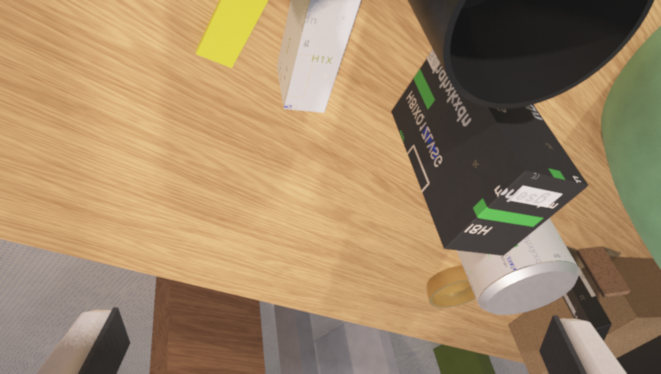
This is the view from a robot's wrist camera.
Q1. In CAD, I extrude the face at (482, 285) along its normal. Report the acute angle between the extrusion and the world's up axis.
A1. 89 deg

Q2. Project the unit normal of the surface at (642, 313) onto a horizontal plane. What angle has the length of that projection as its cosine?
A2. 1 deg

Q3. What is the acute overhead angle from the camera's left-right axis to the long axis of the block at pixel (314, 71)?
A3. 75 deg

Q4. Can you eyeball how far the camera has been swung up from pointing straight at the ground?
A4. 51 deg

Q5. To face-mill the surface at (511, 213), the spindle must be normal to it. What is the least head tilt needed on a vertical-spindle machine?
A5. 0 deg

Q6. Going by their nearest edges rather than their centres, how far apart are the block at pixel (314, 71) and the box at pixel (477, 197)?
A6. 0.064 meters

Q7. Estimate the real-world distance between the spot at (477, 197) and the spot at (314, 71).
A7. 0.105 meters

